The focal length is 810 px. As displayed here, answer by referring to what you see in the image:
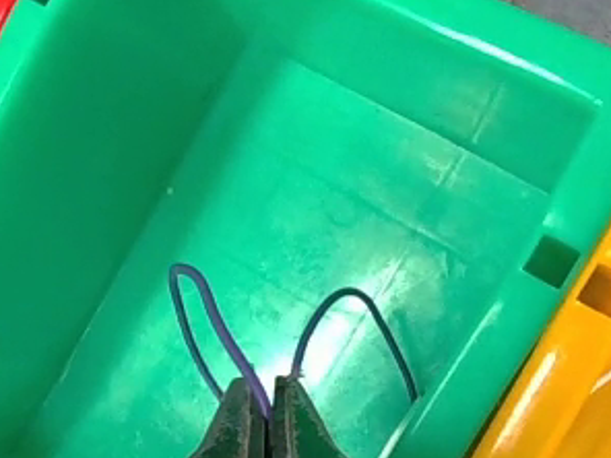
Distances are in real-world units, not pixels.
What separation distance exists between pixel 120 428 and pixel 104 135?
0.09 meters

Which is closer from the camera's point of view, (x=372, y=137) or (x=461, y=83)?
(x=461, y=83)

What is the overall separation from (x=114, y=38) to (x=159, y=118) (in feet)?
0.11

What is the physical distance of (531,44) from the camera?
13.7cm

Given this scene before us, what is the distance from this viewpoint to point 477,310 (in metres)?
0.20

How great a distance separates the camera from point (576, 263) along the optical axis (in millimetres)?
129

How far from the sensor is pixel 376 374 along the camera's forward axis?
8.20 inches

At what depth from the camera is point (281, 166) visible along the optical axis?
0.740 feet

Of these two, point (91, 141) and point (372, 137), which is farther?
point (372, 137)

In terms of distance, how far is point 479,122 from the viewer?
0.594ft

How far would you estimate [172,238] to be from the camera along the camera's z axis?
0.23 meters

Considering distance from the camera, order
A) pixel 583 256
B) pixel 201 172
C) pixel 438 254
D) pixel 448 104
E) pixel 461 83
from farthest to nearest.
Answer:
pixel 201 172
pixel 438 254
pixel 448 104
pixel 461 83
pixel 583 256

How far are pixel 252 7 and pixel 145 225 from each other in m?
0.07

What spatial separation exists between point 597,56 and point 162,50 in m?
0.10

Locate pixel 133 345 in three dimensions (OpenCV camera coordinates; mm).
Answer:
(-50, 34, 228)

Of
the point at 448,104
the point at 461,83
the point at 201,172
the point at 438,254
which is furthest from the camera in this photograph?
the point at 201,172

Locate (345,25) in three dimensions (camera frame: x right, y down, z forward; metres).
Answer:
(0.008, -0.041, 0.168)

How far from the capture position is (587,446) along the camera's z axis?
0.631ft

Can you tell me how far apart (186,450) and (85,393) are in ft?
0.12

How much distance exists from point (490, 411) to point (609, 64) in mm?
59

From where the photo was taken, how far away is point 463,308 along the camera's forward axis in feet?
0.67

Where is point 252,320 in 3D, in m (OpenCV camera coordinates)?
(-0.015, 0.025, 0.220)
